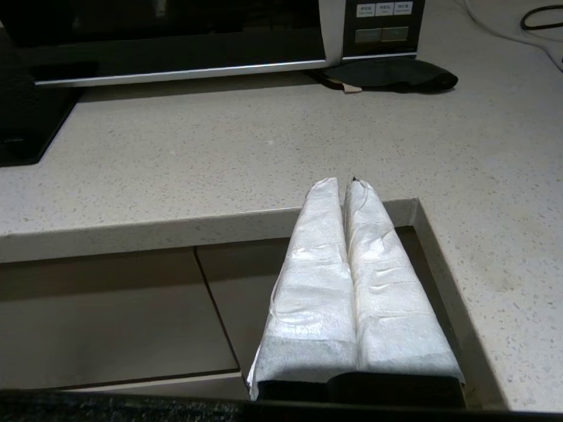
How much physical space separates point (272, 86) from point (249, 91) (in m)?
0.03

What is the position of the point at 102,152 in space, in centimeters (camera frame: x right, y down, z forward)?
(-19.2, -6.4, 41.5)

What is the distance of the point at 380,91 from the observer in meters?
0.46

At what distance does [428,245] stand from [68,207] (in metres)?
0.33

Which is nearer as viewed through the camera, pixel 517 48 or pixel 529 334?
pixel 529 334

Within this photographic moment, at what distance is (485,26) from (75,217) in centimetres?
62.7

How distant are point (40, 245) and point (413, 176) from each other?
13.61 inches

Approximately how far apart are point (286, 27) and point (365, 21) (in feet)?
0.30

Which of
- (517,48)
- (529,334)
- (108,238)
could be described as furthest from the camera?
(517,48)

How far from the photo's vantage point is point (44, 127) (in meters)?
0.45

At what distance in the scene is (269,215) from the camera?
0.32 metres

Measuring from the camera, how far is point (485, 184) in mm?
334

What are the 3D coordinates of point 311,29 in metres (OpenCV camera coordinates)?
(0.035, -0.213, 0.438)

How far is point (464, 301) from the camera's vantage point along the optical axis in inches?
10.27

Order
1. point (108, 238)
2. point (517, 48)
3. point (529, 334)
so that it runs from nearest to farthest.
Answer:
point (529, 334) → point (108, 238) → point (517, 48)

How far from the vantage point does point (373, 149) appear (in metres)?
0.38

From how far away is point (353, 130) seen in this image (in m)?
0.40

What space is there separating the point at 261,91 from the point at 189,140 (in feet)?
0.41

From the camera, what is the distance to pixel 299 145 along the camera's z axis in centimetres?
39.1

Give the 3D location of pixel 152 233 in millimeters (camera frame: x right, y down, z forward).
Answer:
(-113, 20, 337)

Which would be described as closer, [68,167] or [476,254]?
[476,254]

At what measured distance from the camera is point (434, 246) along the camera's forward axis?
0.988ft

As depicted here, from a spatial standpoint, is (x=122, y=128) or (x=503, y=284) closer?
(x=503, y=284)
